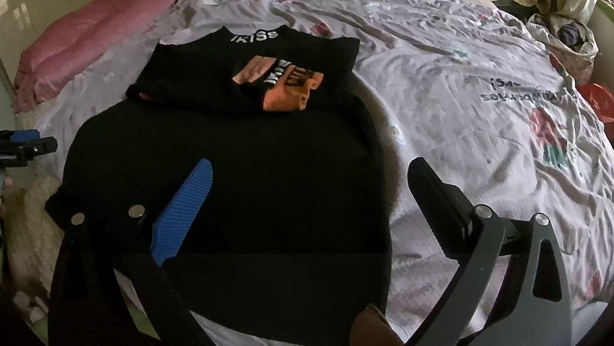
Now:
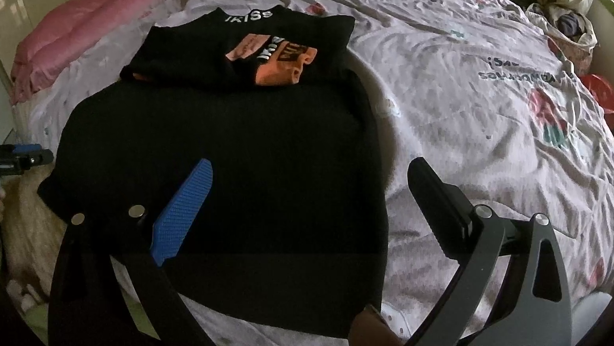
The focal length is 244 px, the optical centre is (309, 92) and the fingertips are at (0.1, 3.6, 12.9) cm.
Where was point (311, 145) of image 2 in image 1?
[319, 172]
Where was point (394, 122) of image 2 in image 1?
[398, 150]
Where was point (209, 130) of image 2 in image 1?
[218, 155]
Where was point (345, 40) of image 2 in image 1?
[351, 63]
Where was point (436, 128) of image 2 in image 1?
[439, 154]
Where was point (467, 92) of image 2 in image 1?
[470, 115]
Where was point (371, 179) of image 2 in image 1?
[377, 205]
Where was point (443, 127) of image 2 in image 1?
[446, 153]
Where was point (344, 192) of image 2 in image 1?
[350, 217]
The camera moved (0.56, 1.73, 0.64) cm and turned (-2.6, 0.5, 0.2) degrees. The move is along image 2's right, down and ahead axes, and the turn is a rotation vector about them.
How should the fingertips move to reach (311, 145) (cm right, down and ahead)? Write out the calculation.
In image 1: (319, 172)
Lens distortion: too large to triangulate
Depth ≈ 21.5 cm
Right of the camera = (x - centre x) * depth / focal length = (311 - 309) * 21.5 / 244 = 0.2 cm
Down from the camera = (y - centre y) * depth / focal length = (145 - 92) * 21.5 / 244 = 4.7 cm
From the fingertips = (right, down, depth) - fingertips = (0.2, 4.7, 21.5) - (0.1, 3.6, 12.9) = (0.1, 1.1, 8.6) cm
Would closing now pinch that exact spot? no
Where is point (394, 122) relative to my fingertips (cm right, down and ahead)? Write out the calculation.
In image 1: (398, 150)
Lens distortion: too large to triangulate
Depth ≈ 22.0 cm
Right of the camera ≈ 8.0 cm
Down from the camera ≈ 2.9 cm
From the fingertips = (right, down, depth) - fingertips = (8.0, 2.9, 22.0) - (0.1, 3.6, 12.9) = (7.9, -0.7, 9.1) cm
Would closing now pinch that exact spot? no
